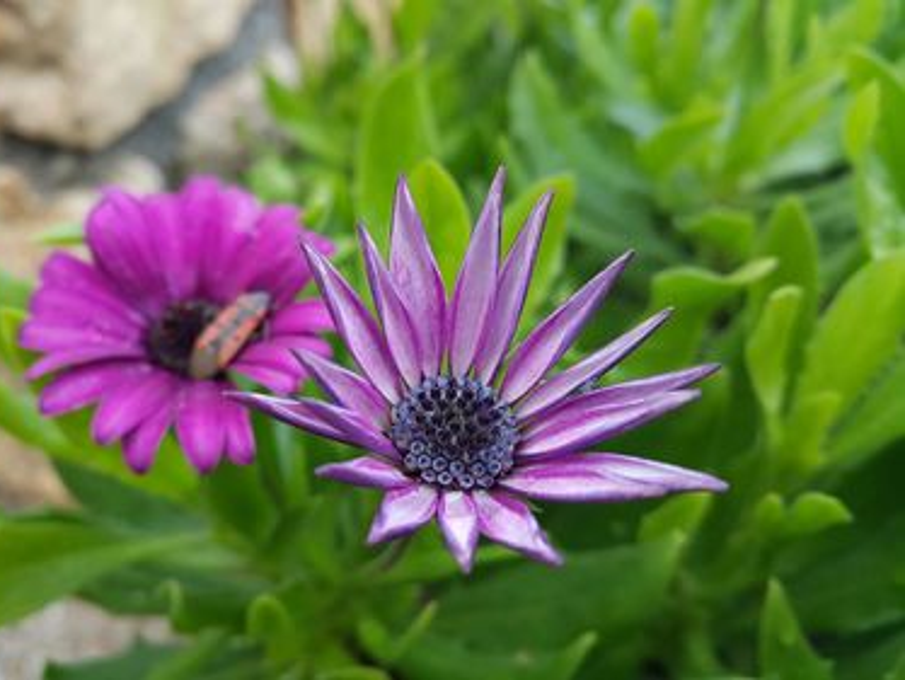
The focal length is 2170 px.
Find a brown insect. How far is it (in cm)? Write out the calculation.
Pixel: (228, 335)
Edge pixels: (192, 376), (264, 294)
Apparent size = √((264 - 192)² + (376 - 294)²) = 109 px
Physical size ≈ 1.4 cm
Depth = focal length · physical size / apparent size = 2170 · 1.4 / 109 = 27.9 cm
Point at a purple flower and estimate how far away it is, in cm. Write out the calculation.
Pixel: (477, 390)
Edge pixels: (318, 284), (724, 487)
Apparent size = √((724 - 318)² + (487 - 284)²) = 454 px
Physical size ≈ 4.8 cm
Depth = focal length · physical size / apparent size = 2170 · 4.8 / 454 = 22.9 cm
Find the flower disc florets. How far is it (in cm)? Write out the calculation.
Pixel: (453, 434)
Edge pixels: (393, 410), (514, 460)
Apparent size = √((514 - 393)² + (460 - 410)²) = 131 px
Physical size ≈ 1.4 cm
Depth = focal length · physical size / apparent size = 2170 · 1.4 / 131 = 23.2 cm
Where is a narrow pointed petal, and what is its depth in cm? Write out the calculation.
Pixel: (606, 480)
Edge pixels: (502, 482), (727, 485)
Apparent size = √((727 - 502)² + (485 - 482)²) = 225 px
Physical size ≈ 2.3 cm
Depth = focal length · physical size / apparent size = 2170 · 2.3 / 225 = 22.2 cm
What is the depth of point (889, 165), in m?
0.314
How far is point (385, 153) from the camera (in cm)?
31.3
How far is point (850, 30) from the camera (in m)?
0.351
